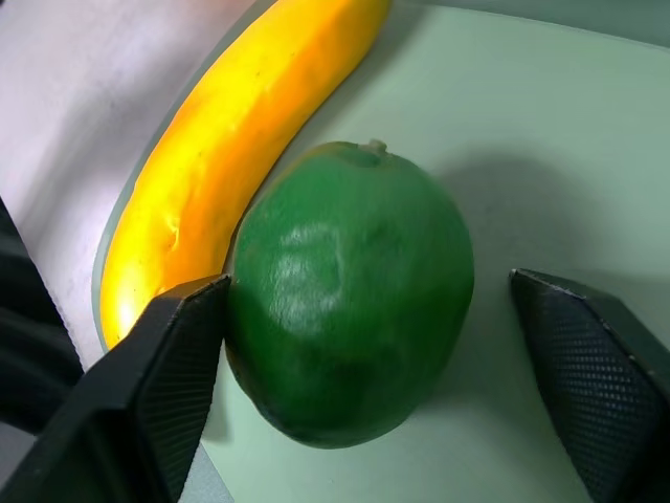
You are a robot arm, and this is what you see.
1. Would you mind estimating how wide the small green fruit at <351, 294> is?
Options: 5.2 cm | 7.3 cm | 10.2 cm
5.2 cm
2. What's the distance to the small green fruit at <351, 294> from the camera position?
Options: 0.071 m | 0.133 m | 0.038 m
0.071 m
